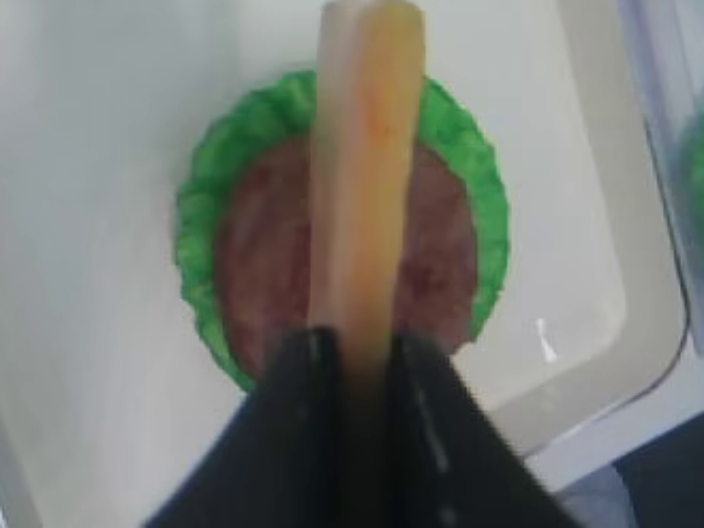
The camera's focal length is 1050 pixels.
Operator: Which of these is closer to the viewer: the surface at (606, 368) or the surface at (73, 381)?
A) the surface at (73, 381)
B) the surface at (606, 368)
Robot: A
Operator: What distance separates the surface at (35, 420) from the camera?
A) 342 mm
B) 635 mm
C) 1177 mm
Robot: A
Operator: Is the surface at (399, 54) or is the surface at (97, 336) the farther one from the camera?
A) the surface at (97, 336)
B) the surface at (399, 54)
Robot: A
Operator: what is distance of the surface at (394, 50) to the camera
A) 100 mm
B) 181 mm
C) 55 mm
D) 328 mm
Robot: A
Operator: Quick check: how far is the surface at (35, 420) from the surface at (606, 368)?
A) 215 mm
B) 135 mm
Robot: A
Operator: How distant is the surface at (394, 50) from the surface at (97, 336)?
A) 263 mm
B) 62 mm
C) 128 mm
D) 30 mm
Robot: A
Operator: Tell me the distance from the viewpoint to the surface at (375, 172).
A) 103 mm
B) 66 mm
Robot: A
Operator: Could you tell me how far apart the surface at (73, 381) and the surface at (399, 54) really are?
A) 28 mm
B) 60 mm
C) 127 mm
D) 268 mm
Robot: D
